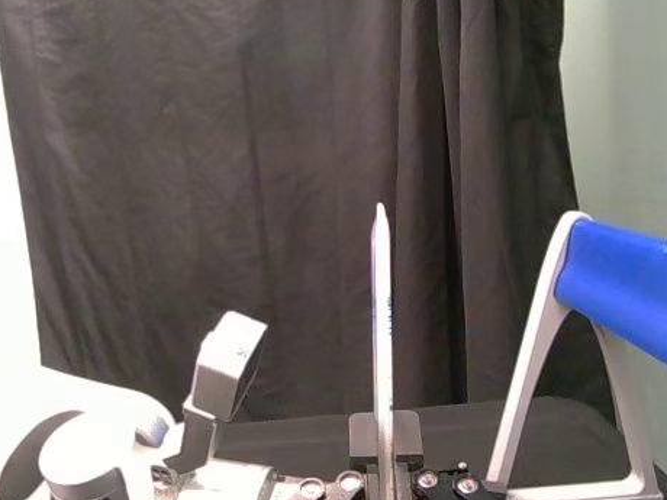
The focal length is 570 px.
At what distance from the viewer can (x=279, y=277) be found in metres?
1.304

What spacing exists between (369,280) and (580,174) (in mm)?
547

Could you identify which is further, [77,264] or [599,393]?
[77,264]

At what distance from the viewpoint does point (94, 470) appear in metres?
0.363

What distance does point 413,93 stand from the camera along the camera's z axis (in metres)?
1.011

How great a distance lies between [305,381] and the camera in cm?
132.7

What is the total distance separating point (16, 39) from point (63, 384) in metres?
1.316

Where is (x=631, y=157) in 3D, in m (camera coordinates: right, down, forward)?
(0.563, -0.176, 1.052)

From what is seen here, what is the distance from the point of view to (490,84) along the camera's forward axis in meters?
0.854

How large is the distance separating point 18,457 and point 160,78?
107.9 centimetres

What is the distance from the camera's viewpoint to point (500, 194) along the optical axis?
873 mm

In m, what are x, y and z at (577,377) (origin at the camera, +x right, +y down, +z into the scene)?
(0.448, 0.234, 1.042)

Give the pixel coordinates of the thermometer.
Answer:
(383, 331)

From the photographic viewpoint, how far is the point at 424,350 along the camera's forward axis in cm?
107.3

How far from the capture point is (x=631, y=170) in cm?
105.7

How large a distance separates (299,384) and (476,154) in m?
0.716

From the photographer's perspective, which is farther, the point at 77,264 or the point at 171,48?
the point at 77,264

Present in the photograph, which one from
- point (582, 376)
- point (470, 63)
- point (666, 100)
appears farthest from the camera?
point (582, 376)
